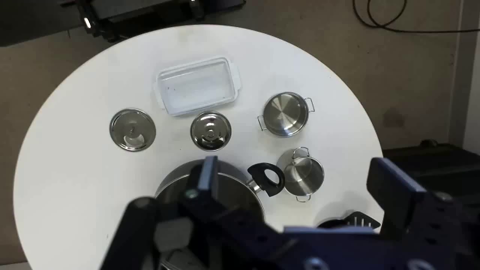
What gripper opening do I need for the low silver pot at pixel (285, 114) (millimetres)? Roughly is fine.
It's about 97mm across.
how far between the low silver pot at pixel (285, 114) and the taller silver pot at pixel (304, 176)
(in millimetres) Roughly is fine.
148mm or so.
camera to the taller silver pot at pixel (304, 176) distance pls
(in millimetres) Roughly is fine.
About 620mm from the camera.
